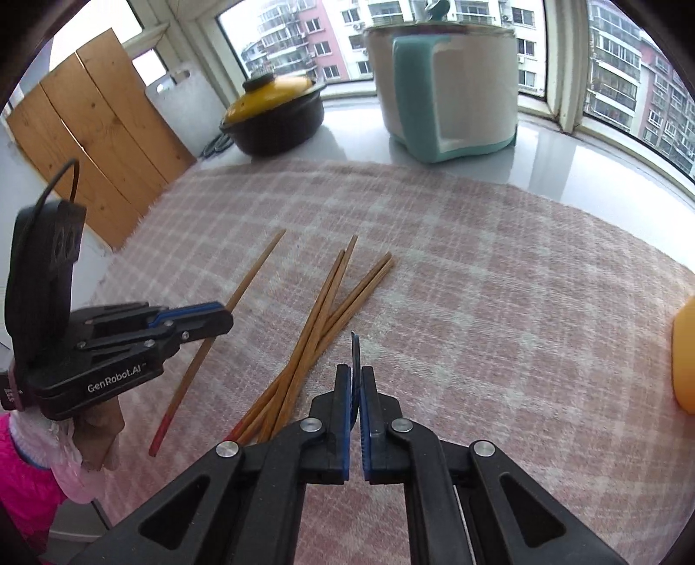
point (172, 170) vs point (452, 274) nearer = Point (452, 274)
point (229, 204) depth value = 302 mm
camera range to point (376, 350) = 168 mm
